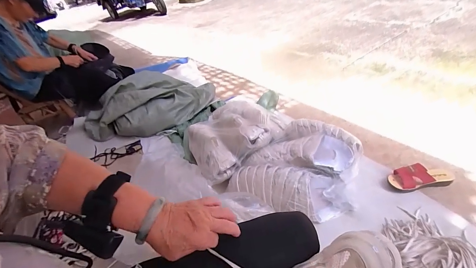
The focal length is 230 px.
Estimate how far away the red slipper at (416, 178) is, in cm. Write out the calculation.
Edge pixels: (388, 182), (451, 173)
Real span across the line of sight ≈ 23.7 cm
Span in pixels = √((451 − 388)² + (182 − 173)²) = 64 px
Distance = focal length × real span / span in pixels = 230 × 23.7 / 64 = 85.2 cm
